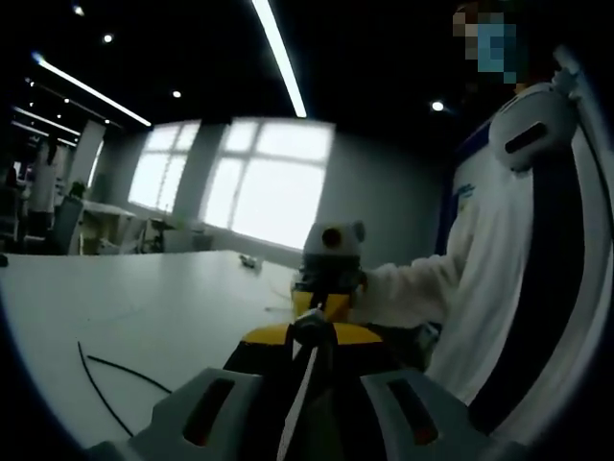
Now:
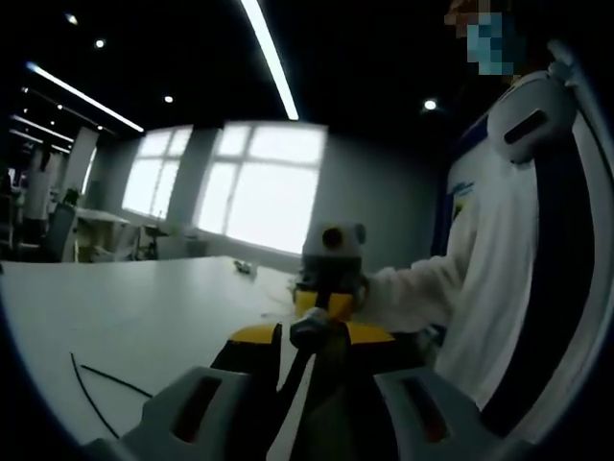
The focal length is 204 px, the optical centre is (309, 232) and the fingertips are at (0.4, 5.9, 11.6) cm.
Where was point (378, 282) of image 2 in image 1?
[377, 278]
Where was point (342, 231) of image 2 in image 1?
[340, 231]
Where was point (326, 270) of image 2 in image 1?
[325, 269]
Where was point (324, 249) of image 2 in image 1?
[324, 248]
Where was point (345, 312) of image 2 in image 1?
[341, 311]
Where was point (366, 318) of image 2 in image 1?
[364, 314]
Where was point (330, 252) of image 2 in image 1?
[329, 250]
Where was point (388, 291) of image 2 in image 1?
[387, 287]
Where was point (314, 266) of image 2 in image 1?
[313, 265]
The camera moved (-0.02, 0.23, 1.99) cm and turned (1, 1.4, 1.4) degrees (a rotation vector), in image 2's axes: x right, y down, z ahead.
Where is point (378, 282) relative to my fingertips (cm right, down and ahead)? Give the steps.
Same point in image 1: (377, 278)
Lens distortion: small
With the camera's turn undone = (377, 278) rotated by (-1, -1.4, -1.4) degrees = (373, 280)
Disparity in x = 373 − 378 = -5 px, too small to triangulate
Estimated depth ≈ 34.0 cm
Right of the camera ≈ 12.2 cm
Down from the camera ≈ 8.9 cm
Offset = (right, down, depth) − fingertips = (12.2, 8.9, 34.0) − (0.4, 5.9, 11.6) = (11.8, 3.0, 22.4) cm
Between the fingers? no
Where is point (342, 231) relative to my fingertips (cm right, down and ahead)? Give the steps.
Same point in image 1: (340, 231)
Lens distortion: small
With the camera's turn undone = (340, 231) rotated by (-1, -1.4, -1.4) degrees = (335, 234)
Disparity in x = 335 − 342 = -7 px, too small to triangulate
Estimated depth ≈ 26.3 cm
Right of the camera = (x − centre x) × depth ÷ focal length = (342 − 309) × 26.3 ÷ 204 = 4.3 cm
Down from the camera = (y − centre y) × depth ÷ focal length = (231 − 232) × 26.3 ÷ 204 = -0.1 cm
Offset = (right, down, depth) − fingertips = (4.3, -0.1, 26.3) − (0.4, 5.9, 11.6) = (3.9, -6.0, 14.7) cm
Between the fingers? no
